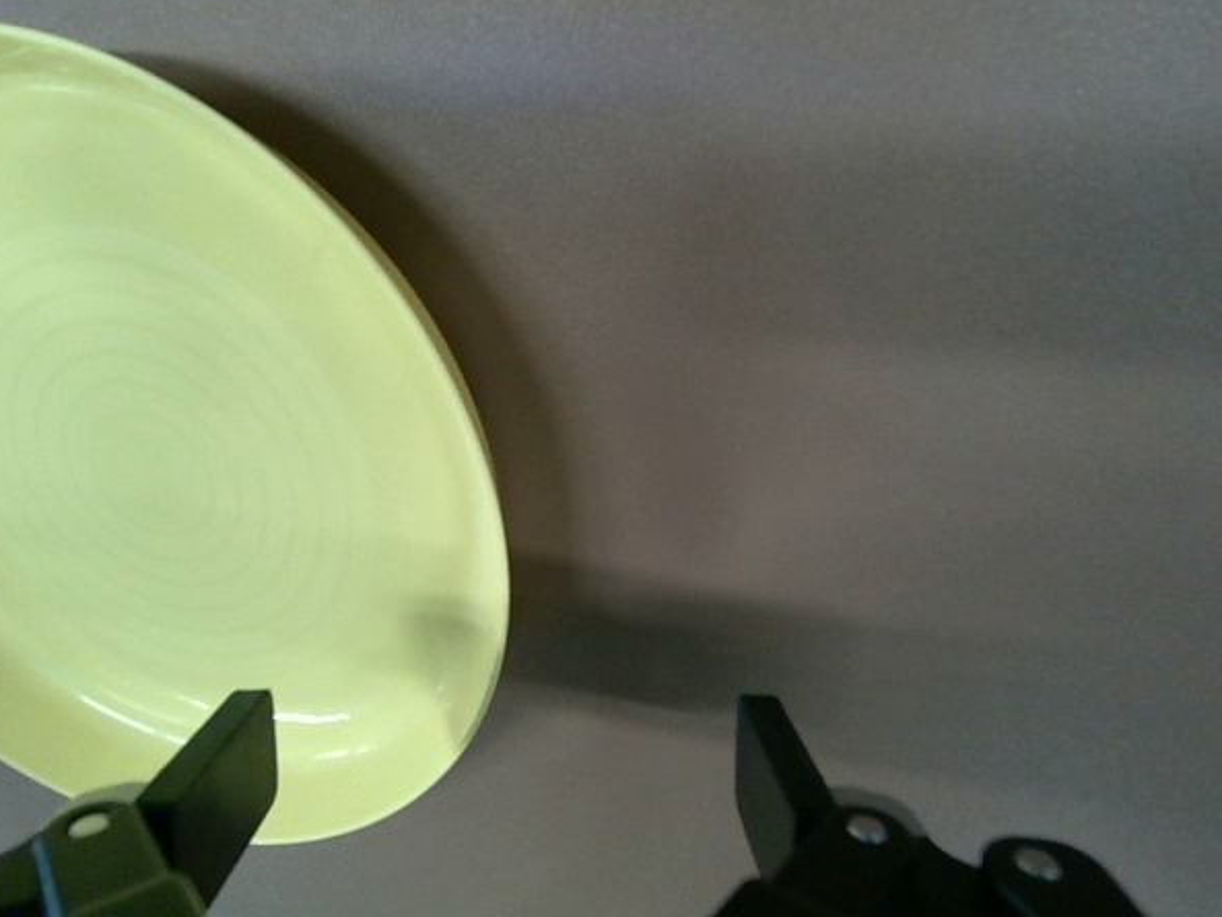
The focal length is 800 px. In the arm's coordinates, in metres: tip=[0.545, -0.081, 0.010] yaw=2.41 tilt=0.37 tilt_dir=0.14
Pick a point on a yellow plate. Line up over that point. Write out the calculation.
Yellow plate: pixel (198, 468)
Where the gripper would land: (534, 668)
Error right in the picture ≈ -0.073 m
Error up in the picture ≈ 0.044 m
Picture right, in the arm's axes = (cos(yaw), sin(yaw)) = (cos(2.41), sin(2.41)) = (-0.744, 0.668)
Picture up, in the arm's axes = (-sin(yaw), cos(yaw)) = (-0.668, -0.744)
Move = error right × picture right + error up × picture up = -0.073 × (-0.744, 0.668) + 0.044 × (-0.668, -0.744) = (0.025, -0.082) m
Target = tip + move = (0.545, -0.081) + (0.025, -0.082) = (0.570, -0.163) m
Distance to move = √(0.025² + (-0.082)²) = 0.086 m
Lined up to begin with (within 0.02 m)? 0.086 ≥ 0.02, so no
